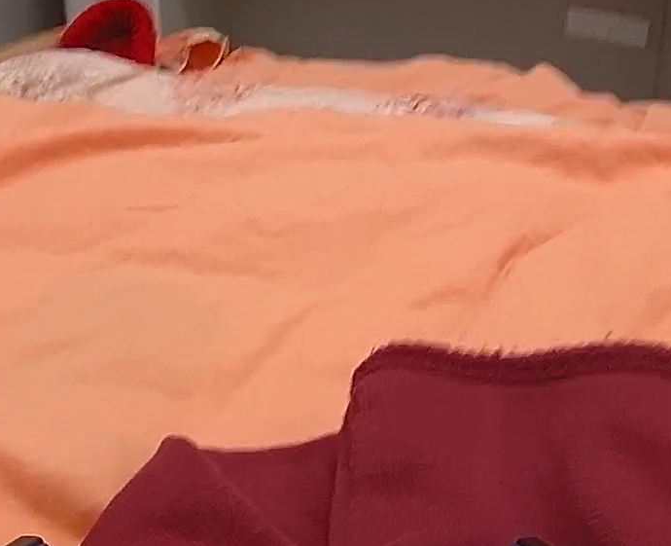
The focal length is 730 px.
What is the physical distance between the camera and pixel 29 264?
0.307m

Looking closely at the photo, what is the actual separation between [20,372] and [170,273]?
0.095 m

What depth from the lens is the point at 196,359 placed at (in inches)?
9.79

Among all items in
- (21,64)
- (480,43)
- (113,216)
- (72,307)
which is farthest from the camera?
(480,43)

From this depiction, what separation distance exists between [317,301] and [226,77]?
85.0 cm

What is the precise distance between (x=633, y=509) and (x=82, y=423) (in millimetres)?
151

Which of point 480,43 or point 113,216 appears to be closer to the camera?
point 113,216

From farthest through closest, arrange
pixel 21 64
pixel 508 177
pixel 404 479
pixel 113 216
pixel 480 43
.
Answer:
1. pixel 480 43
2. pixel 21 64
3. pixel 508 177
4. pixel 113 216
5. pixel 404 479

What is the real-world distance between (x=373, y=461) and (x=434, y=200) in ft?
0.791

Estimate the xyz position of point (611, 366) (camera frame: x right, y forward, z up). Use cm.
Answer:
(7.6, 18.9, -2.4)

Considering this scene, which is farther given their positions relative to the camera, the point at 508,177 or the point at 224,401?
the point at 508,177

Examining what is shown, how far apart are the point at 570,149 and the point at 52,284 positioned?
34.3 cm

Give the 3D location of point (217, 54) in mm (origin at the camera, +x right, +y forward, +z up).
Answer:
(-192, 1175, 369)

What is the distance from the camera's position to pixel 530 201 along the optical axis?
15.44 inches

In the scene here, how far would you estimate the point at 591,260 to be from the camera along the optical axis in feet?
1.104

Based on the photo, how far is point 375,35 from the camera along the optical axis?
85.04 inches

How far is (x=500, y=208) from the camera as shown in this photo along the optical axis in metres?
0.381

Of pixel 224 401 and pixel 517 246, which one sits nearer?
pixel 224 401

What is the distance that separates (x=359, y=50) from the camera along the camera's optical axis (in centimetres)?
218.8

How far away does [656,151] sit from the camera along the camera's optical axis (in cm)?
49.1

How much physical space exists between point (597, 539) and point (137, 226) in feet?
0.872

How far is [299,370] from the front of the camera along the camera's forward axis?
0.247 metres

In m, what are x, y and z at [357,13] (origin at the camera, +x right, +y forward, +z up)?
(0.075, 2.139, 0.800)
